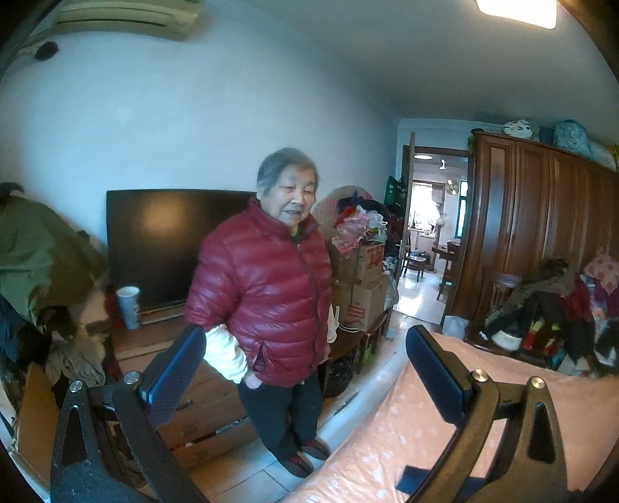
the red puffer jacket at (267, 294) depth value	23.3 inches.
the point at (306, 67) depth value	49.8 inches.
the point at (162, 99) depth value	28.7 inches.
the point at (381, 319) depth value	69.3 inches.
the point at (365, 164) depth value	79.5 inches.
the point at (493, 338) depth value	53.1 inches.
